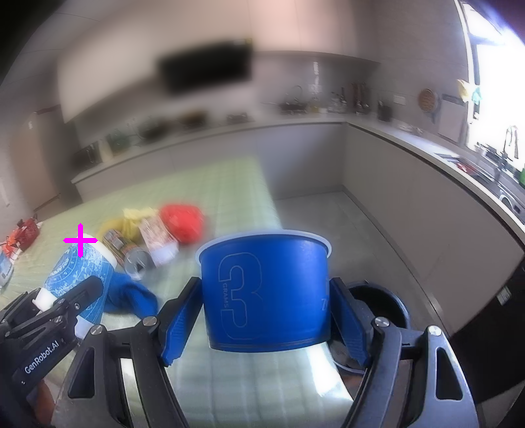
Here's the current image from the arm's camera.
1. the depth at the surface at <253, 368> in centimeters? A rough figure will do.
17 cm
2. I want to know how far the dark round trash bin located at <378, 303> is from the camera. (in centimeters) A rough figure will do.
44 cm
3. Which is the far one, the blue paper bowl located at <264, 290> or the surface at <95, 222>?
The surface at <95, 222>
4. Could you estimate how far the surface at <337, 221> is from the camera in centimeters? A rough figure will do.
169 cm
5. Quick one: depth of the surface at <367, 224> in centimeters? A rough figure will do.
161 cm
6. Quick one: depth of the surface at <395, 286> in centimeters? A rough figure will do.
110 cm
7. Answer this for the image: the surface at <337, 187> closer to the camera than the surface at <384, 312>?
No
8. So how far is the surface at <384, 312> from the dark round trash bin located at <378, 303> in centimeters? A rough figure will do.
3 cm
